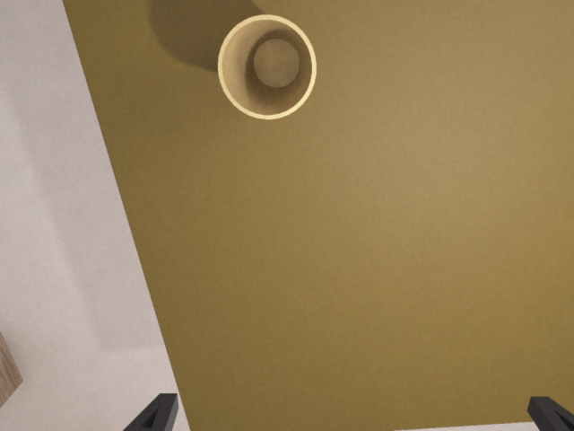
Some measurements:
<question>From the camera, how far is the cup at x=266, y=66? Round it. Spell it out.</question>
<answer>sixteen inches</answer>
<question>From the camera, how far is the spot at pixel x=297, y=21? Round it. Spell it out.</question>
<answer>sixteen inches</answer>
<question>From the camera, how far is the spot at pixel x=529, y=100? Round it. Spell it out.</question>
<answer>sixteen inches</answer>
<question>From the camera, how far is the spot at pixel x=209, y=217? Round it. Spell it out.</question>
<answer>nineteen inches</answer>
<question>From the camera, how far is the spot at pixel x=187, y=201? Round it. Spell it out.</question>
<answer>eighteen inches</answer>
